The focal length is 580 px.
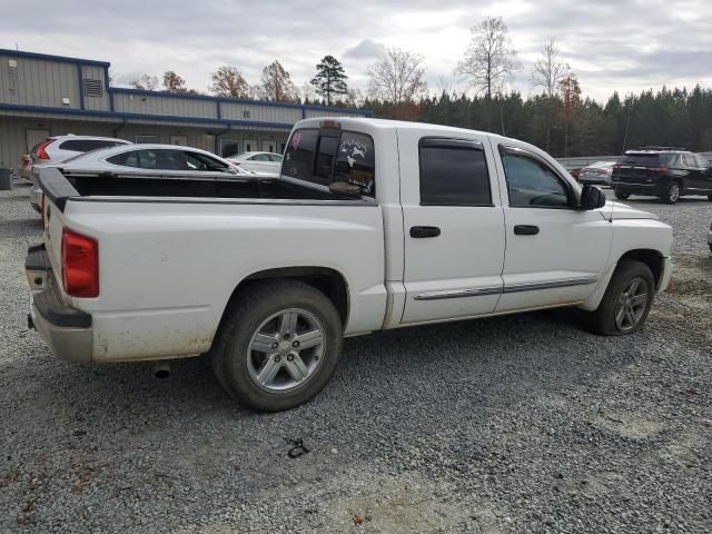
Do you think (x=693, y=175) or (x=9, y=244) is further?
(x=693, y=175)

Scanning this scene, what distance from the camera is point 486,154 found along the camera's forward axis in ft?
14.7

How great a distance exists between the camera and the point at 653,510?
284 cm

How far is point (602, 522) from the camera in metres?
2.73

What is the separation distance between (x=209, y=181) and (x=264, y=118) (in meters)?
29.9

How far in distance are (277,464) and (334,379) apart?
1192mm

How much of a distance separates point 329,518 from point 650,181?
18852 mm

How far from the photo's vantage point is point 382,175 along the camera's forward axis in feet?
12.9

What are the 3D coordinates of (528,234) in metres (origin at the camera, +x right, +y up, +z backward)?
(1.36, 0.26, -4.56)

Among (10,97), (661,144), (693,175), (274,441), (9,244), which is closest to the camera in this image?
(274,441)

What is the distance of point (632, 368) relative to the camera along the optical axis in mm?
4672

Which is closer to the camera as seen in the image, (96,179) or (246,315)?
(246,315)

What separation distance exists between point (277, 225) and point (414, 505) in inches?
67.4

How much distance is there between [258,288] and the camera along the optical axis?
139 inches

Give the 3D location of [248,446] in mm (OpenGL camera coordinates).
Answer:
(-612, -1025, -3305)

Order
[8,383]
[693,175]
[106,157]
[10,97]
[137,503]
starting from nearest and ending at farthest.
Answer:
[137,503] → [8,383] → [106,157] → [693,175] → [10,97]

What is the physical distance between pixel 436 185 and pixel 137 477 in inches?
105

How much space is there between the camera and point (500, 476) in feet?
10.1

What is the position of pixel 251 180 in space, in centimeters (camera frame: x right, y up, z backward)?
(-92, 76, -514)

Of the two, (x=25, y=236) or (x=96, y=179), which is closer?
(x=96, y=179)

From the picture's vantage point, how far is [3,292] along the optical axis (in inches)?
251

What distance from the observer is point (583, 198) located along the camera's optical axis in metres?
4.80

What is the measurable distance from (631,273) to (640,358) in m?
0.86
